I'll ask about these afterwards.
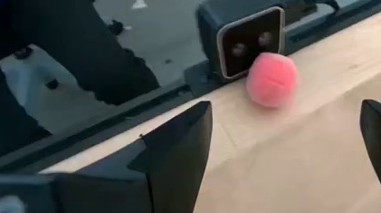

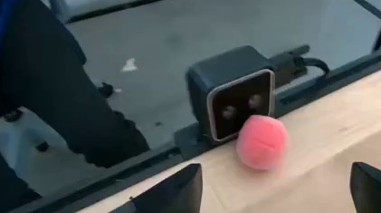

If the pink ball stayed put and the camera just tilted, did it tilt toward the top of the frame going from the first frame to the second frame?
Yes.
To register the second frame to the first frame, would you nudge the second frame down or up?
Up.
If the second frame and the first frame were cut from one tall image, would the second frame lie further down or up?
Up.
